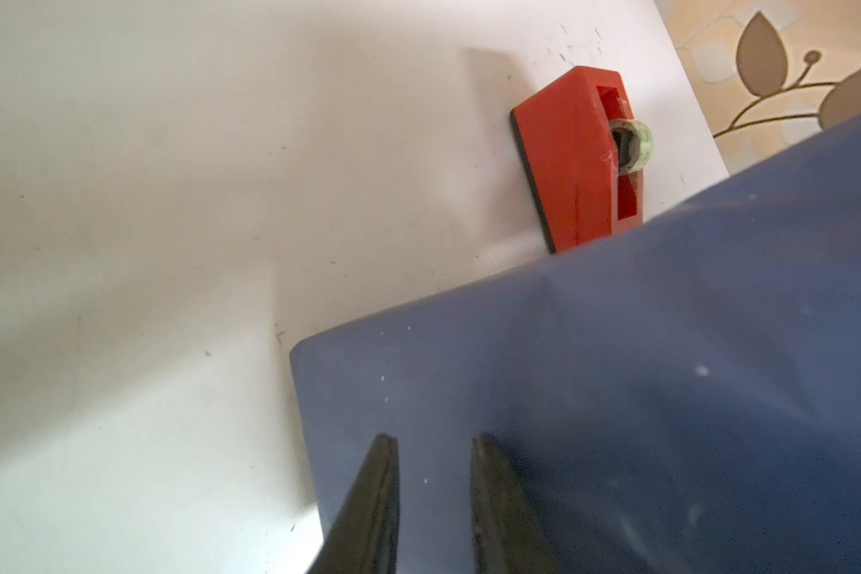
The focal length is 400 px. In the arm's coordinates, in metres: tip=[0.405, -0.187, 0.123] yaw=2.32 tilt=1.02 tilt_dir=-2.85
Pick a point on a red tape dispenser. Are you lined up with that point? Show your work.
Red tape dispenser: pixel (570, 158)
Where the gripper would land if lowered straight down: (329, 440)
Offset right in the image ~ 0.153 m
Offset up in the image ~ 0.161 m
Image right, in the arm's axes = (cos(yaw), sin(yaw)) = (cos(2.32), sin(2.32)) = (-0.681, 0.732)
Image up, in the arm's axes = (-sin(yaw), cos(yaw)) = (-0.732, -0.681)
Move = offset right * image right + offset up * image up = 0.153 * (-0.681, 0.732) + 0.161 * (-0.732, -0.681) = (-0.222, 0.002) m
Goal = tip + move = (0.405, -0.187) + (-0.222, 0.002) = (0.183, -0.185) m
Distance to move = sqrt((-0.222)**2 + 0.002**2) = 0.222 m
Lined up (within 0.02 m)? 0.222 >= 0.02, so no
